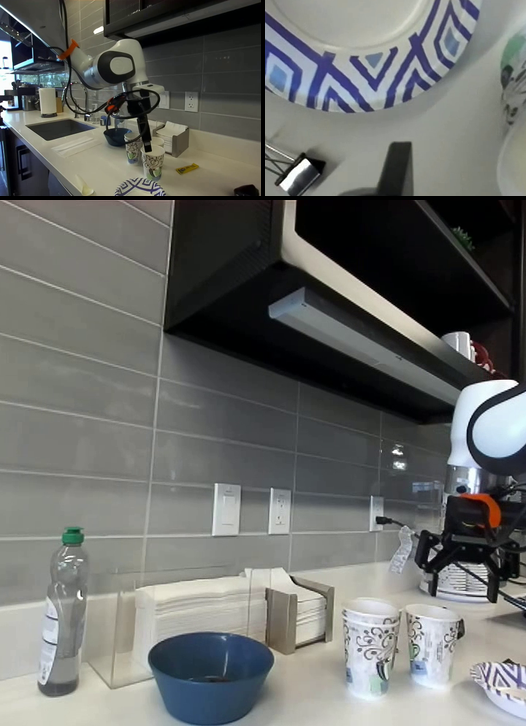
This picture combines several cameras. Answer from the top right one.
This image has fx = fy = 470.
Prompt: In terms of distance from the camera, does pixel (296, 61) exceed pixel (495, 178)? (Y/N)
Response: N

Prompt: So how far away from us is pixel (499, 24) in this picture, in centimetres? Use a full sentence.
Response: The camera is separated from pixel (499, 24) by 28.2 centimeters.

Prompt: Looking at this photo, what's the depth of the binder clip at (299, 177), in centimetres? Use a full sentence.
Response: Relative to the camera, the binder clip at (299, 177) sits at a depth of 33.8 centimeters.

Prompt: Could you estimate how far pixel (359, 121) is from the camera, in centimetres? Use a full sentence.
Response: From where the picture was taken, pixel (359, 121) is about 32.6 centimeters away.

Prompt: Pixel (385, 146) is how far from the camera, in centimetres? Use a full sentence.
Response: Pixel (385, 146) has a depth from the camera of 33.5 centimeters.

Prompt: What's the camera depth reading for pixel (455, 105), in centimetres? Use a full sentence.
Response: The estimated depth of pixel (455, 105) from the camera is 31.4 centimeters.

Prompt: How far is pixel (498, 31) from where the picture was taken, in centimetres? Use a full sentence.
Response: From where the picture was taken, pixel (498, 31) is about 28.5 centimeters away.

